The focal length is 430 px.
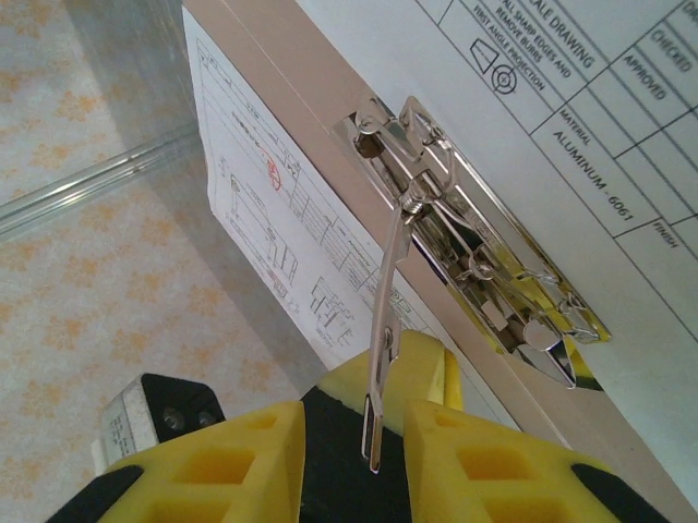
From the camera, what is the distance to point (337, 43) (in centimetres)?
11.4

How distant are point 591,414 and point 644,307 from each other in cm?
5.1

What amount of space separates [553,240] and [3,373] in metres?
0.730

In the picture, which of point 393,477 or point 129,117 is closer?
point 393,477

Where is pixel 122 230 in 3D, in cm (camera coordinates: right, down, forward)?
(-37.1, -4.4, 68.1)

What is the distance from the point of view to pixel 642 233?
0.244ft

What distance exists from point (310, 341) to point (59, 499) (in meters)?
0.465

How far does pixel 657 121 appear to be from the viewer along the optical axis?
0.208ft

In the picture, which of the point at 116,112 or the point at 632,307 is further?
the point at 116,112

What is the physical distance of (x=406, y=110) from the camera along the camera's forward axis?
0.104 m

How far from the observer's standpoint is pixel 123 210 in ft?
2.271

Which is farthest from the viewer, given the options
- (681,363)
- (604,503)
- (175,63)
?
(175,63)

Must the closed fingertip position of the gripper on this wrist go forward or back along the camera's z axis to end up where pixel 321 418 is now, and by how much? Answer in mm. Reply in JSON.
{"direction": "forward", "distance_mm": 26}

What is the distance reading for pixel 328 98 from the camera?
0.133 metres

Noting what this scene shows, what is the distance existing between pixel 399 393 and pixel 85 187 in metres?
0.714

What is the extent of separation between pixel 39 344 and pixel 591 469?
72.6 centimetres

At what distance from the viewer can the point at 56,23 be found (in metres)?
0.460

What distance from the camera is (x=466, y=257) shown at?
112 mm

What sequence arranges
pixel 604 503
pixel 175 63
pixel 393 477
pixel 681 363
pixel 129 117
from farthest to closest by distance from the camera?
1. pixel 129 117
2. pixel 175 63
3. pixel 393 477
4. pixel 681 363
5. pixel 604 503

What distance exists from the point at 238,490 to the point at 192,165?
0.337m

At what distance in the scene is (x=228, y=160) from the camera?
0.834 feet

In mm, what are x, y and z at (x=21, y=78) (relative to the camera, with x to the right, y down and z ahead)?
(-384, -207, 489)

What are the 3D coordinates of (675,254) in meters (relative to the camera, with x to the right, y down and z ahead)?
(0.055, -0.001, 0.072)

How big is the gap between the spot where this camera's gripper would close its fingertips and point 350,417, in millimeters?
27

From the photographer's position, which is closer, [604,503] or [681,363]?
[604,503]

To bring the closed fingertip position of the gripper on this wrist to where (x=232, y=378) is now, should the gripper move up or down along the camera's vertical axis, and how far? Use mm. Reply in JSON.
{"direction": "down", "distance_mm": 147}

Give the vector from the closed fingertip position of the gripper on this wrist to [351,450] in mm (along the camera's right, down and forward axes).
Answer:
(-1, 16, 19)
